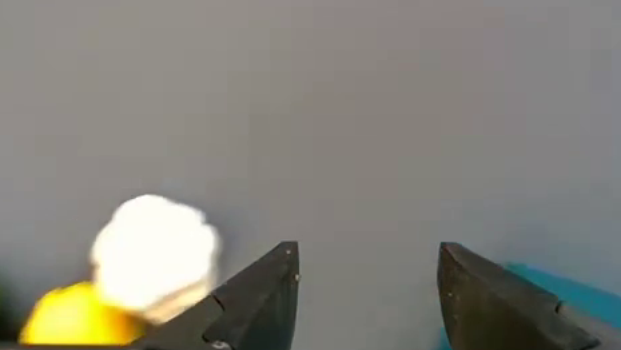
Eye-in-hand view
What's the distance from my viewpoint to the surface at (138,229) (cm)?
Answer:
about 21.0 cm
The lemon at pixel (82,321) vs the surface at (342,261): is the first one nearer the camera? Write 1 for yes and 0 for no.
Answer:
1
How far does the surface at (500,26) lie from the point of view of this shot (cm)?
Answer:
about 20.8 cm
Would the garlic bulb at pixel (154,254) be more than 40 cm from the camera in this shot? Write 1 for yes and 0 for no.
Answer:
0
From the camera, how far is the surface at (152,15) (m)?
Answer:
about 0.199 m
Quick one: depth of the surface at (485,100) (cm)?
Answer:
about 21.8 cm
